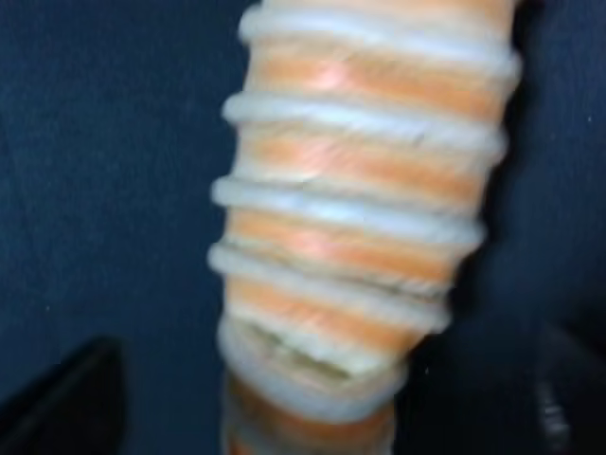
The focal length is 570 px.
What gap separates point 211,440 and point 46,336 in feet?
0.175

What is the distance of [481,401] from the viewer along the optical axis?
0.151 m

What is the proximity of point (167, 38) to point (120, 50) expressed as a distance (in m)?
0.012

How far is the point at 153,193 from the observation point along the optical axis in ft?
0.492

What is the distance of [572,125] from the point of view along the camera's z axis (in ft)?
0.443

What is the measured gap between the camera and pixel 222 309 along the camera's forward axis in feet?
0.502

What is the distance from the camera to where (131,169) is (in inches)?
5.89

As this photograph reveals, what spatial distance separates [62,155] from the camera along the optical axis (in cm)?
15.1

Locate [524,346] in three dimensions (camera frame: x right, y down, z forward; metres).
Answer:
(0.055, 0.029, 0.147)

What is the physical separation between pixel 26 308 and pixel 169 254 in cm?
4.3

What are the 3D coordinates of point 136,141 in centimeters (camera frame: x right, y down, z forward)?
(-4.4, -2.3, 14.9)

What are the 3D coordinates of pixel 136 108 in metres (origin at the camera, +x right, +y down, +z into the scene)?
(-0.044, -0.031, 0.147)

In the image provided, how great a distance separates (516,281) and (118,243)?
0.103m

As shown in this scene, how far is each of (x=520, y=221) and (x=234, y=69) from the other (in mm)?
79

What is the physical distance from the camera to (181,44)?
14.3 centimetres

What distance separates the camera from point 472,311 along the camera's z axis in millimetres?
147

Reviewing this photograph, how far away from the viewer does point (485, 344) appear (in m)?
0.148

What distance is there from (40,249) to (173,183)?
1.63 inches
